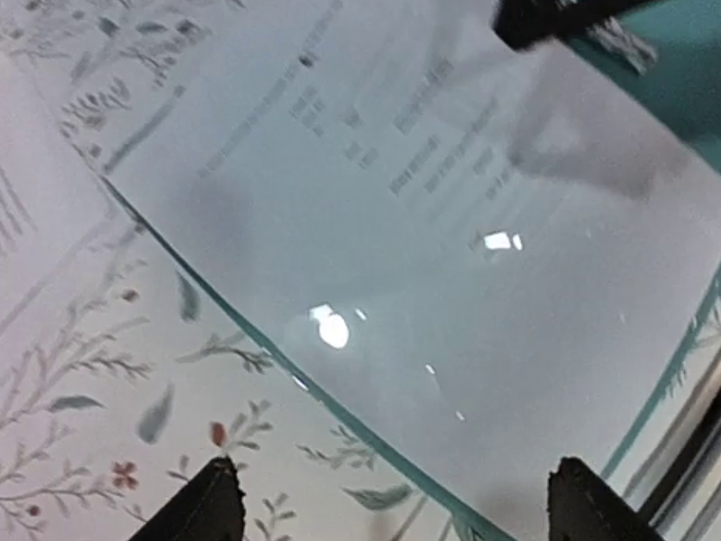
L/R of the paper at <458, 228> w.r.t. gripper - right
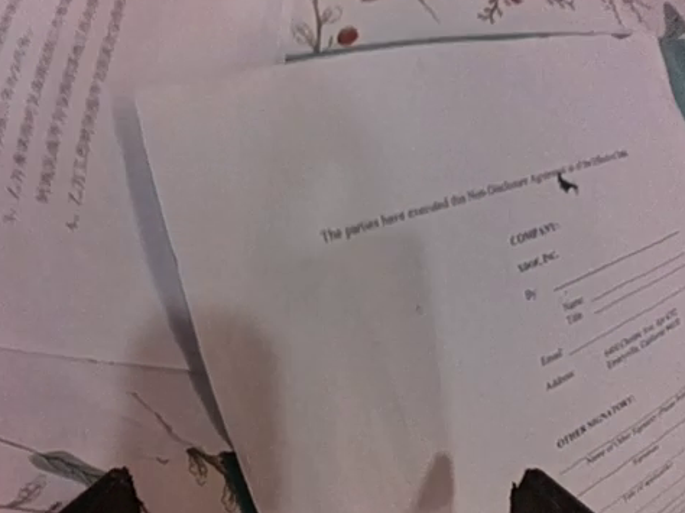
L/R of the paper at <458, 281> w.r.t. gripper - right
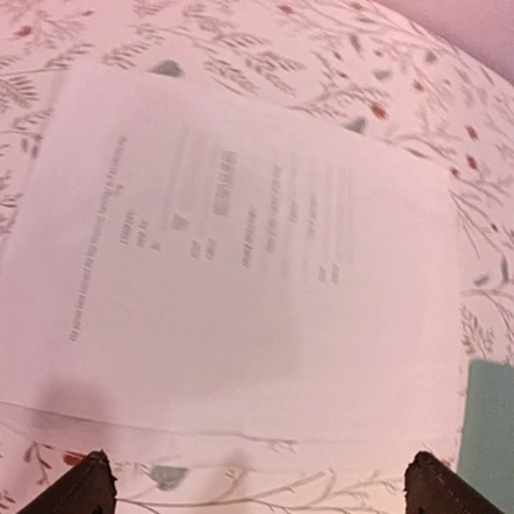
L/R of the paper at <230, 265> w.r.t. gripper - left
